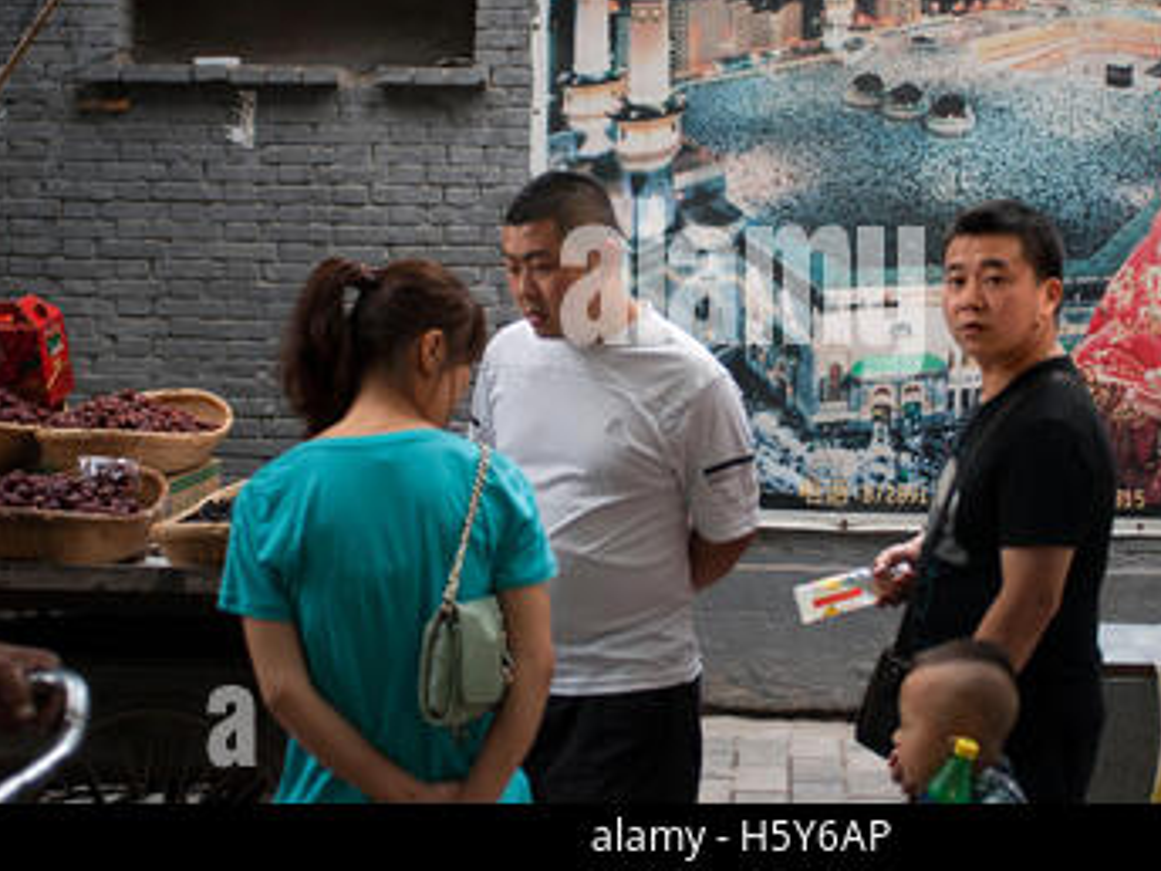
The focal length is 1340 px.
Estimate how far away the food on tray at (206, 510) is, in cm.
424.0
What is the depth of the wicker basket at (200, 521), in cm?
401.6
